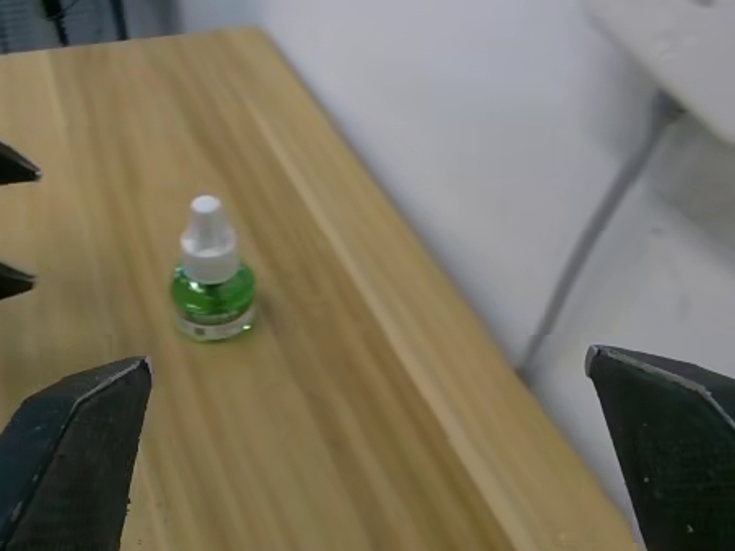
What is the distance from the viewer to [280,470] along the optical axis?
27.8cm

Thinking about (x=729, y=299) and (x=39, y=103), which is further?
(x=39, y=103)

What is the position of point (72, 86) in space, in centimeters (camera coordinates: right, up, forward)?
(-24.0, 15.4, 49.9)

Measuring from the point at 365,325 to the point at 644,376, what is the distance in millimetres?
258

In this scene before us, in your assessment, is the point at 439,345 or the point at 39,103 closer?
the point at 439,345

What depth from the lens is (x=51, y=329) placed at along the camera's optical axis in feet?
1.05

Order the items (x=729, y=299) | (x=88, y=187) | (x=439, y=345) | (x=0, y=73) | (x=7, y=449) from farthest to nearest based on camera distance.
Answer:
(x=0, y=73)
(x=88, y=187)
(x=439, y=345)
(x=729, y=299)
(x=7, y=449)

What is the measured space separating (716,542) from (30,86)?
0.56 metres

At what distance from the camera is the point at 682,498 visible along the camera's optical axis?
8.0cm

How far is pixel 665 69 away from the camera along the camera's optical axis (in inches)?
7.83

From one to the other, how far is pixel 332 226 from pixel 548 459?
0.619 ft

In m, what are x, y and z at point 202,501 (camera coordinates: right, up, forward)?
(-0.071, -0.098, 0.264)

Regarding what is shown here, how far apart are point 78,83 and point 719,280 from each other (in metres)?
0.48

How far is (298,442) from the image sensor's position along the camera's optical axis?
0.29 metres

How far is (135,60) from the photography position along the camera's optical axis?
540mm

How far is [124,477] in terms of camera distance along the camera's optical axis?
0.09 meters

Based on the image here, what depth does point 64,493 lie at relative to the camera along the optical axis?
0.213 feet

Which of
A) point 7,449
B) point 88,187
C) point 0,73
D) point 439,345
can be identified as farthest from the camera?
point 0,73

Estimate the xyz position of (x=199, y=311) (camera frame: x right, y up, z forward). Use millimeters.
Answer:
(-86, -18, 315)

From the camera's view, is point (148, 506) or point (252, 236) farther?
point (252, 236)

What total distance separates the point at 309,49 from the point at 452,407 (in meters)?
0.34

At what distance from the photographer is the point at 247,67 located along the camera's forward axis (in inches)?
21.53

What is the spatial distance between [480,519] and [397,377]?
8.0 cm
